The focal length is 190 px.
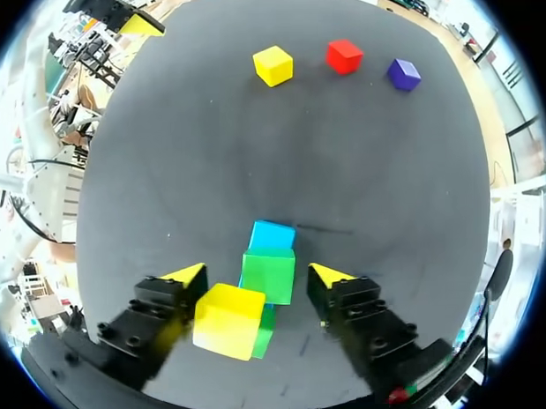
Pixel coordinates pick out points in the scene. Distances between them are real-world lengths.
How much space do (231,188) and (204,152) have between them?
48 mm

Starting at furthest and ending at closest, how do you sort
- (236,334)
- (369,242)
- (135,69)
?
(135,69), (369,242), (236,334)

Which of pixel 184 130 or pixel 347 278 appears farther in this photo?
pixel 184 130

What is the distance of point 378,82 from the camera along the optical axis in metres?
0.163

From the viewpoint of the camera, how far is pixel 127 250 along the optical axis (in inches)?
6.74

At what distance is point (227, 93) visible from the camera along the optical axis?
0.575 ft

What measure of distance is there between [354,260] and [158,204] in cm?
20.2

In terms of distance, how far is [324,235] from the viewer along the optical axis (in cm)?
15.7

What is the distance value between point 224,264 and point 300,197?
0.092 meters

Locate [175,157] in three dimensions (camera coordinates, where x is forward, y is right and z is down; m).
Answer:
(0.174, -0.103, -0.050)

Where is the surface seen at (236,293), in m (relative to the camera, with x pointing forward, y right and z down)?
(0.093, -0.019, 0.049)

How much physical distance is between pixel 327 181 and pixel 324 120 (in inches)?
2.43

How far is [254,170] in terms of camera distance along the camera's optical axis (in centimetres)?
16.6

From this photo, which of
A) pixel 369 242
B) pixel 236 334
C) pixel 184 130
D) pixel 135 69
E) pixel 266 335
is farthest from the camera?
pixel 135 69

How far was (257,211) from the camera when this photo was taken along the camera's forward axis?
163mm

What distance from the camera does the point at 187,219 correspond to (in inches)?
6.59

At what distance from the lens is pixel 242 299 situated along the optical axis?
3.44 inches

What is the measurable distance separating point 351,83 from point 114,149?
0.322 m

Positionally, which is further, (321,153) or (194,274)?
(321,153)

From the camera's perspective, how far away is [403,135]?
156 mm

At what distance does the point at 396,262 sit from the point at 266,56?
241 millimetres

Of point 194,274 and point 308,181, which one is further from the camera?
point 308,181

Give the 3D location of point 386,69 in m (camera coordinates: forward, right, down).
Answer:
(0.163, 0.155, -0.178)
